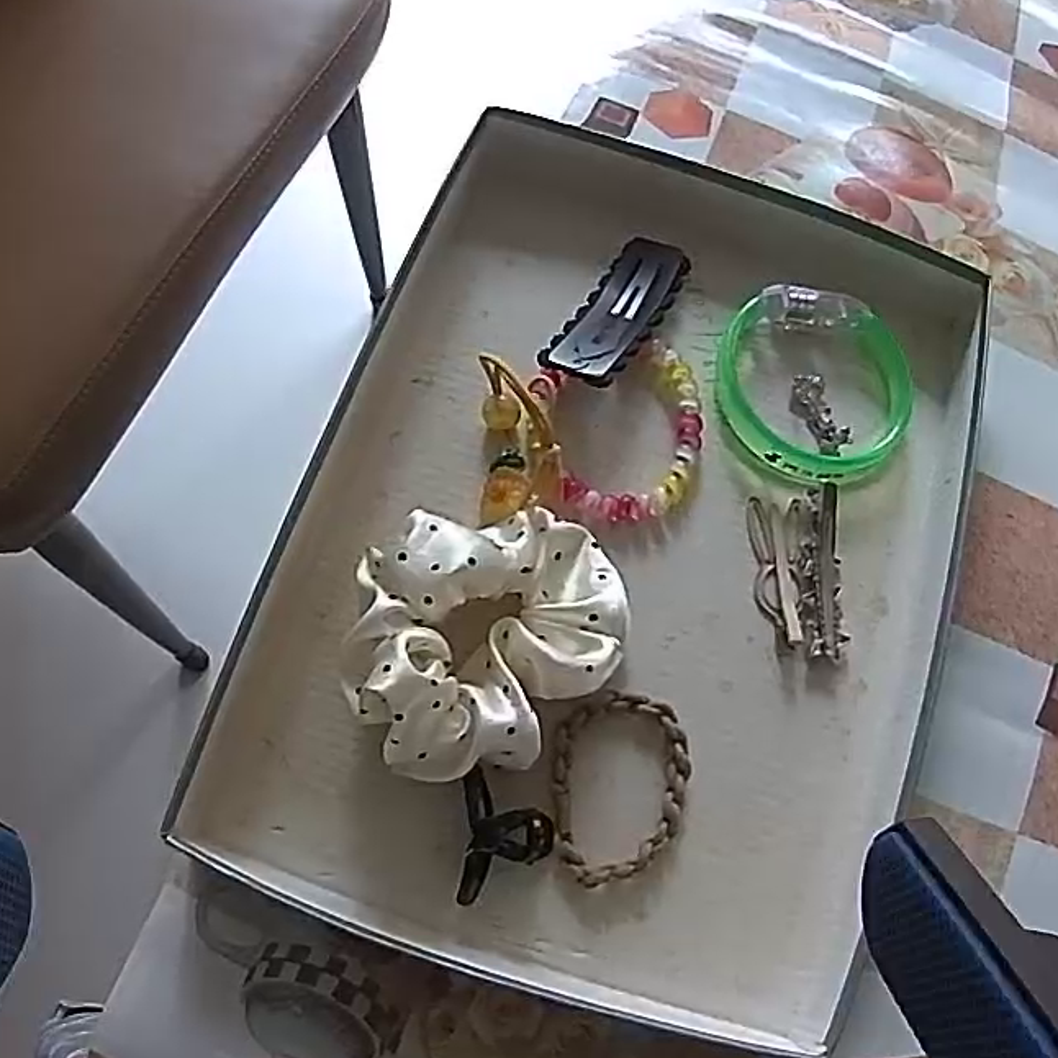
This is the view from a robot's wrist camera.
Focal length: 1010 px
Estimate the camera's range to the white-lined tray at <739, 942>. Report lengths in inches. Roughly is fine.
around 12 inches

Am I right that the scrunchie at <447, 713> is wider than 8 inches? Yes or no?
no

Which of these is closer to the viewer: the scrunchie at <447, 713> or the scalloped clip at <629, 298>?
the scrunchie

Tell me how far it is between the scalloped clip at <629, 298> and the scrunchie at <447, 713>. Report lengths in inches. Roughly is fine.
around 7 inches

